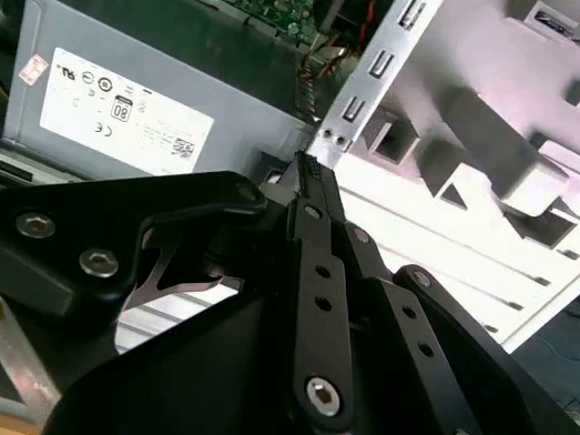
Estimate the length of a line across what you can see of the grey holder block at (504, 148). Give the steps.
True size ≈ 3.0 cm
Opposite edges: (484, 172), (517, 134)
Size in the image = √((517 − 484)² + (172 − 134)²) = 50 px
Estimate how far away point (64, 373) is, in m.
0.069
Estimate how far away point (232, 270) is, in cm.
11.4
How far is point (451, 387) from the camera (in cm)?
7.8
